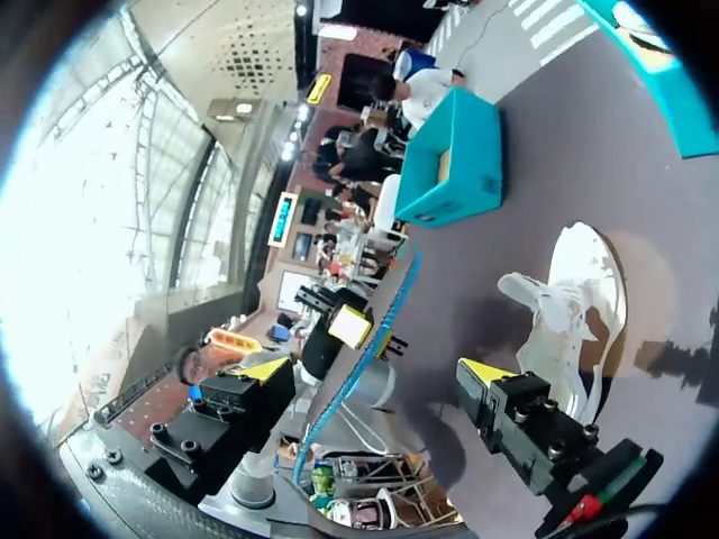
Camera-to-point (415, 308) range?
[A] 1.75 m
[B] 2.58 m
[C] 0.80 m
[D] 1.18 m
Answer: [C]
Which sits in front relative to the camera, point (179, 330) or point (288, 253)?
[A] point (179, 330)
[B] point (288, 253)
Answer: [A]
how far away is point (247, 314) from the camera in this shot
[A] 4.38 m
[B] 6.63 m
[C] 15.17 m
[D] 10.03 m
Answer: [B]
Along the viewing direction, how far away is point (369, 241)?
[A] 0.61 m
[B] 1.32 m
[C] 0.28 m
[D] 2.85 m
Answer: [D]
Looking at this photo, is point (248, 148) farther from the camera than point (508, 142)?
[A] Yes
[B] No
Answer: [A]
